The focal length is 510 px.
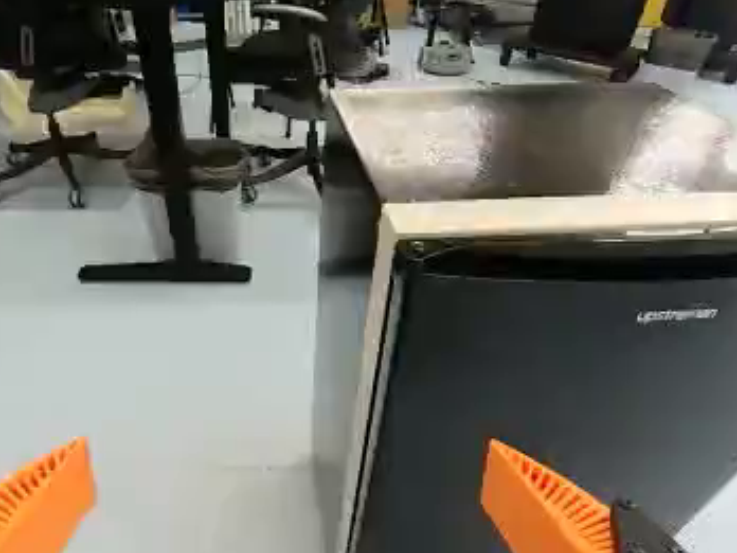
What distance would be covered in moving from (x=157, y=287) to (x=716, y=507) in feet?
5.028

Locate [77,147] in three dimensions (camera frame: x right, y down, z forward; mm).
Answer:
(-1303, -581, 2181)

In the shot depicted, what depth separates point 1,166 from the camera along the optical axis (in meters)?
2.198

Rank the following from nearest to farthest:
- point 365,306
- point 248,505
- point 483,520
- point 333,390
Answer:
point 365,306 < point 483,520 < point 333,390 < point 248,505

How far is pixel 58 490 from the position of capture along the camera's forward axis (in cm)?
13.8

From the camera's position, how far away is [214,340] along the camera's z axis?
1377 millimetres

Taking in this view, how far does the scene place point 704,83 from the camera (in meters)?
4.177

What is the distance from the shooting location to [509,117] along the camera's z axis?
0.634 m

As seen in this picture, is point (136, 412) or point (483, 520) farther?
point (136, 412)

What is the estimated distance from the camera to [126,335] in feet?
4.436

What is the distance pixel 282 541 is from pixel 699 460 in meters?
0.698

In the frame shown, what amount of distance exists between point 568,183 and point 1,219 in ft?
6.810

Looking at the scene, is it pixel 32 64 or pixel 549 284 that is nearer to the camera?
pixel 549 284

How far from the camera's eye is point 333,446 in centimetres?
74.8

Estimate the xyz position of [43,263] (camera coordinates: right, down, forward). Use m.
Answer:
(-1.109, -0.048, 1.605)

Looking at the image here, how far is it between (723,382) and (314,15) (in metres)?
1.418

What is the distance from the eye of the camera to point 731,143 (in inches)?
24.31

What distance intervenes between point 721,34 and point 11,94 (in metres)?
4.534

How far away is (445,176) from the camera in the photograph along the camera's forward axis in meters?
0.490

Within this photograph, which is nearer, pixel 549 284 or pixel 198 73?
pixel 549 284

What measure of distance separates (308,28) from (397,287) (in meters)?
1.419

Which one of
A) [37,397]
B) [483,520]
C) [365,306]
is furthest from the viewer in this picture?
[37,397]

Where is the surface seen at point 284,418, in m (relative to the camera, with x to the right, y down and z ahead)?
(-0.201, 0.345, 1.180)
